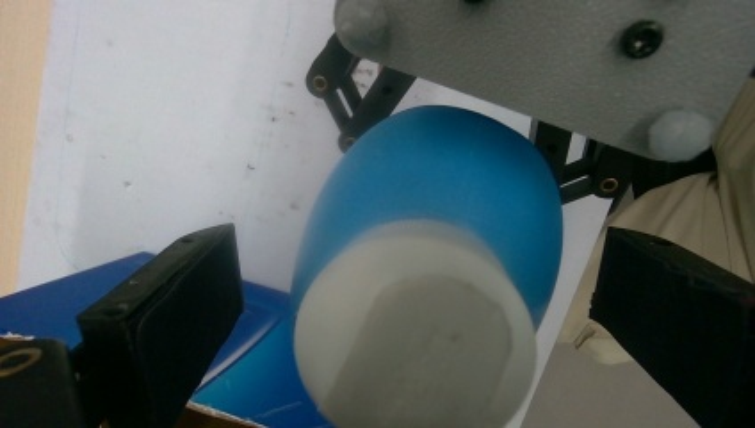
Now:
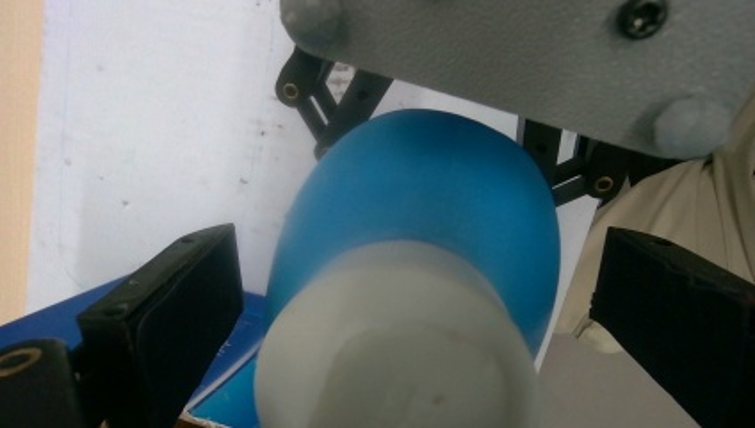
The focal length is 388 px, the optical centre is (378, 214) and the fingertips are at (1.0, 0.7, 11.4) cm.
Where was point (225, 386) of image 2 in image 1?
[226, 373]
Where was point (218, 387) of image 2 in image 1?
[219, 374]
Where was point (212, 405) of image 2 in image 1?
[213, 392]
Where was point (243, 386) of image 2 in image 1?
[244, 371]
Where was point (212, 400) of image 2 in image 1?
[213, 387]
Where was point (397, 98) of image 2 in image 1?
[414, 92]
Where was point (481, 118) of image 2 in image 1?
[496, 117]
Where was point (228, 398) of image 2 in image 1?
[229, 385]
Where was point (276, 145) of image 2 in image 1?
[287, 132]
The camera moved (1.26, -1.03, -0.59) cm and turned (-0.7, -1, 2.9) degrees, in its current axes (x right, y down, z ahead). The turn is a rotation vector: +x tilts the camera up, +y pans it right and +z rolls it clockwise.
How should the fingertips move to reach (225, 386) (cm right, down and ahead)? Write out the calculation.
Match in image 1: (226, 373)
Lens distortion: small
With the camera's turn undone = (226, 373) rotated by (0.7, 1, -2.9) degrees = (242, 374)
Disparity in x = 242 - 225 = 17 px
Pixels from centre = 242 - 378 = -136 px
Depth = (focal length * move right - pixels from centre * move ahead) / disparity = (388 * 1.26 - (-136) * (-0.59)) / 17 = (488.88 - 80.24) / 17 = 408.64 / 17 = 24.0 cm
Right of the camera = (x - centre x) * depth / focal length = (225 - 378) * 24.0 / 388 = -9.5 cm
Down from the camera = (y - centre y) * depth / focal length = (386 - 214) * 24.0 / 388 = 10.6 cm
Offset = (right, down, depth) - fingertips = (-9.5, 10.6, 24.0) - (1.0, 0.7, 11.4) = (-10.5, 9.9, 12.6) cm
Between the fingers? no
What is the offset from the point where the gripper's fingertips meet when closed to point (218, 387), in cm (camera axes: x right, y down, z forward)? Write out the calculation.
Match in image 1: (219, 374)
Lens distortion: small
With the camera's turn undone = (219, 374) rotated by (0.7, 1, -2.9) degrees = (236, 375)
Disparity in x = 236 - 218 = 18 px
Pixels from centre = 236 - 378 = -142 px
Depth = (focal length * move right - pixels from centre * move ahead) / disparity = (388 * 1.26 - (-142) * (-0.59)) / 18 = (488.88 - 83.78) / 18 = 405.1 / 18 = 22.5 cm
Right of the camera = (x - centre x) * depth / focal length = (218 - 378) * 22.5 / 388 = -9.3 cm
Down from the camera = (y - centre y) * depth / focal length = (387 - 214) * 22.5 / 388 = 10.0 cm
Offset = (right, down, depth) - fingertips = (-9.3, 10.0, 22.5) - (1.0, 0.7, 11.4) = (-10.3, 9.3, 11.1) cm
Between the fingers? no
